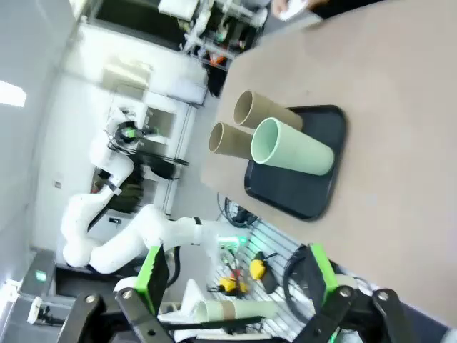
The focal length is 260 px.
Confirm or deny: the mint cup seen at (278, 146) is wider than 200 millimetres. no
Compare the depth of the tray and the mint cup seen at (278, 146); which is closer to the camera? mint cup
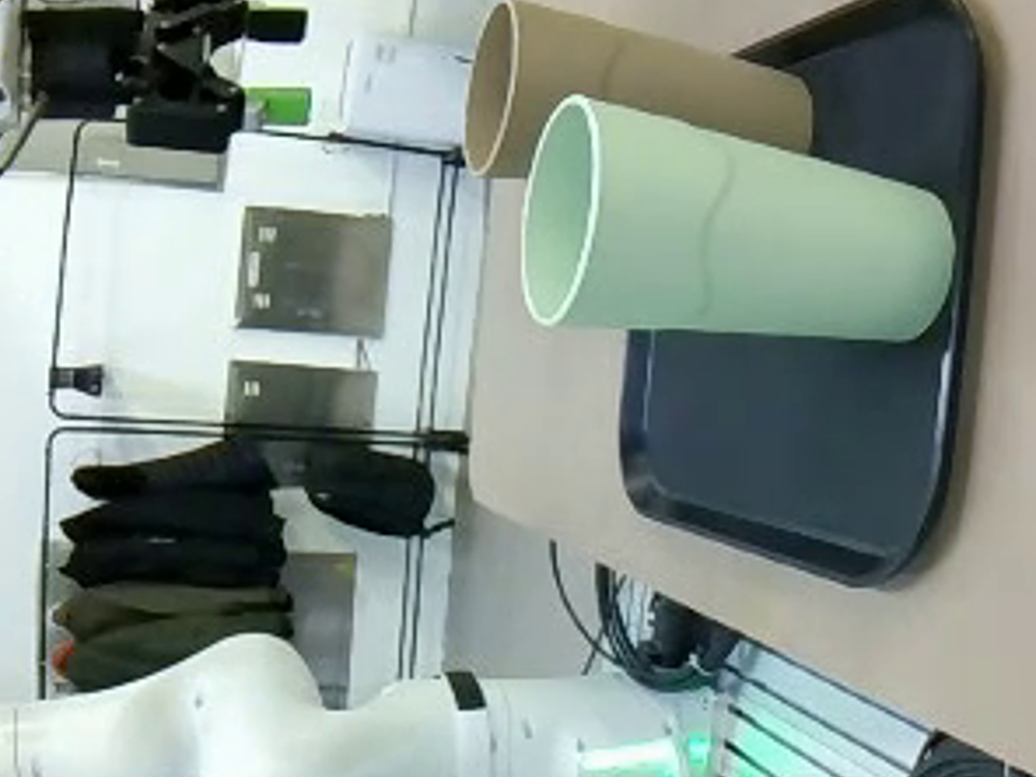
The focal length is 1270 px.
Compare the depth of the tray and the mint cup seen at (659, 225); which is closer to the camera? mint cup
